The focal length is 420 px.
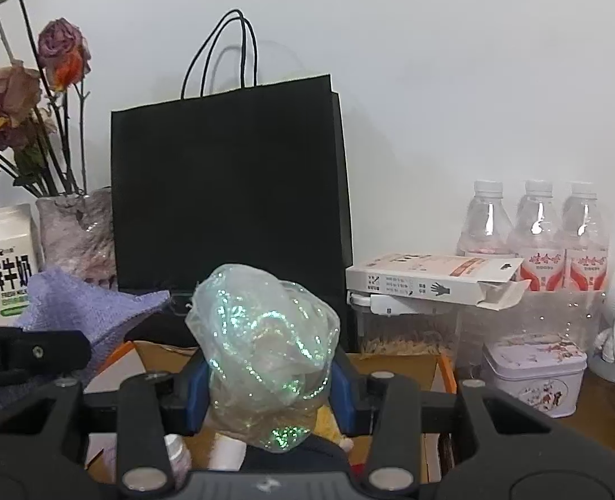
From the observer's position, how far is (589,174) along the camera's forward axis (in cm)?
41.9

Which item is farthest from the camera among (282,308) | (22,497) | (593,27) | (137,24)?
(137,24)

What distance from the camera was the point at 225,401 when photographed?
114 mm

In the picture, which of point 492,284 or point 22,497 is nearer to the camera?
point 22,497

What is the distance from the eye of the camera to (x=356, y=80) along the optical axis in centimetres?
45.4

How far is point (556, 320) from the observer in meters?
0.41

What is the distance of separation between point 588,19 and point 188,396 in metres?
0.58

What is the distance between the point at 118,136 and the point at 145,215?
0.09m

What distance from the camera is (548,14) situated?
39.0 centimetres

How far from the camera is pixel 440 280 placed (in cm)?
34.1

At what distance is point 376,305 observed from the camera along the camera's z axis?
0.38 metres

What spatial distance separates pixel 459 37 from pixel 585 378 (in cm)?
42.3

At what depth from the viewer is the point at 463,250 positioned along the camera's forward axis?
17.98 inches

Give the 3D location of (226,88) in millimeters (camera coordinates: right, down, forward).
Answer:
(-97, -199, 483)

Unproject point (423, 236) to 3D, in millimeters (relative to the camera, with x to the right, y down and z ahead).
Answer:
(135, -16, 475)

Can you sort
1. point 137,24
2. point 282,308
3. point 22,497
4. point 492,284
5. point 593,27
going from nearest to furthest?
1. point 22,497
2. point 282,308
3. point 492,284
4. point 593,27
5. point 137,24

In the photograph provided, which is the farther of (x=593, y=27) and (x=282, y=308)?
(x=593, y=27)

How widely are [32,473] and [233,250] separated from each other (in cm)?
35.4

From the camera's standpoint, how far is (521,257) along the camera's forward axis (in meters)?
0.41

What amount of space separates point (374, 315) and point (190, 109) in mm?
270

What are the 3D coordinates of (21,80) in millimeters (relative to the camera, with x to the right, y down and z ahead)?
(-282, -173, 323)

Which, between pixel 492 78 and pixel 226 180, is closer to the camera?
pixel 226 180

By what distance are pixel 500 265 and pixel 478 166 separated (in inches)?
5.66
